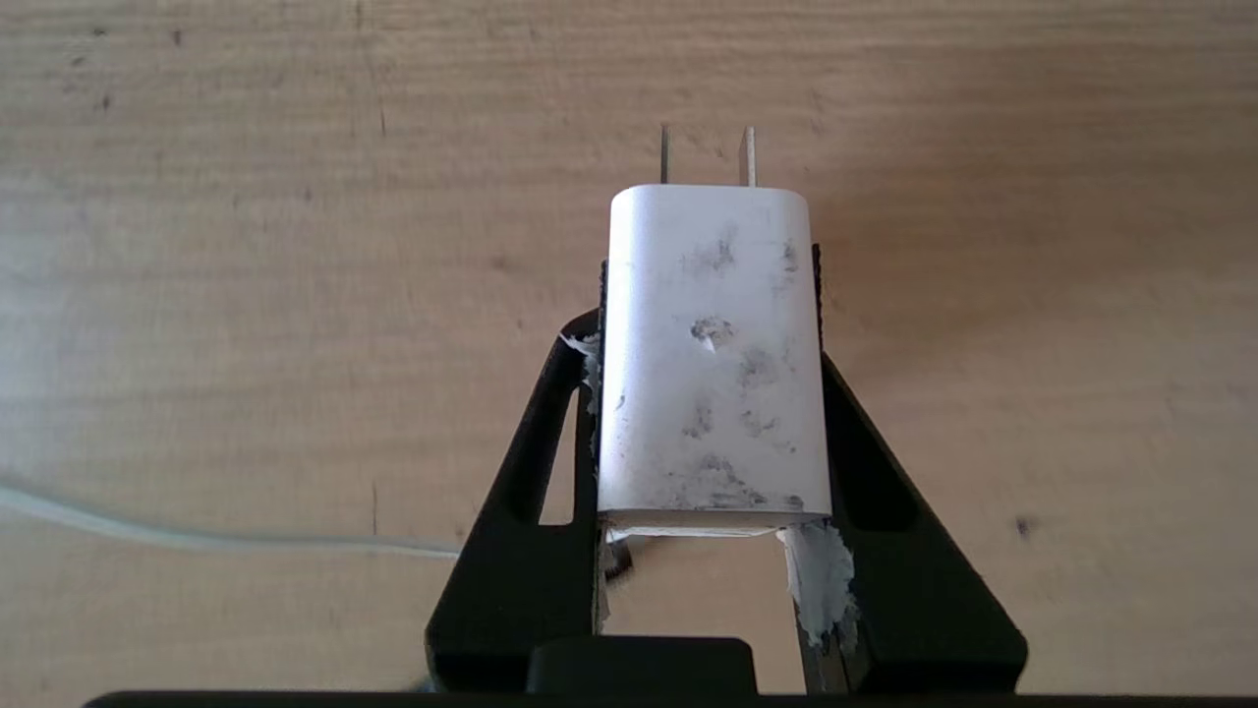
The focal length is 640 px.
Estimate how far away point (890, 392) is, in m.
0.168
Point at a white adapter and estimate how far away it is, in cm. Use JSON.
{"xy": [714, 463], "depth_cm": 8.8}
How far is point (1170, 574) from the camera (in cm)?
20.1
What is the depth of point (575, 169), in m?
0.141
